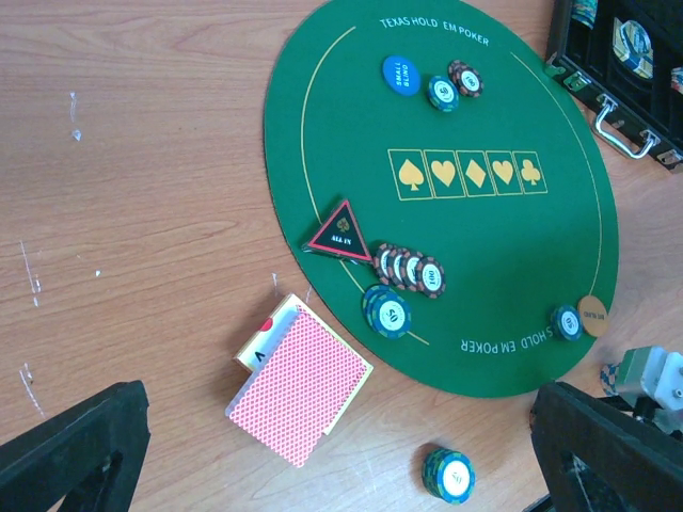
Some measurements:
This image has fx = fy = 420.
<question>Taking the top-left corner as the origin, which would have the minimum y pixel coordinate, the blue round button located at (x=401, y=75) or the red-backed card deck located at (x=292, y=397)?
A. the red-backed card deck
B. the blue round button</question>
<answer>B</answer>
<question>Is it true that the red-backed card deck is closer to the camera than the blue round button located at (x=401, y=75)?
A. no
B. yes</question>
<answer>B</answer>
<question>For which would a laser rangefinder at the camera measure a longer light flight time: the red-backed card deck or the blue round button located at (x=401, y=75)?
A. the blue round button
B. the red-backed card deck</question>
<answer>A</answer>
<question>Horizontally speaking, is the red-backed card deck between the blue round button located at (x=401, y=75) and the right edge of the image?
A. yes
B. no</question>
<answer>B</answer>
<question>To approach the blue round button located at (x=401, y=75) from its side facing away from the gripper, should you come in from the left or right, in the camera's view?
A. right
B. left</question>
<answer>A</answer>
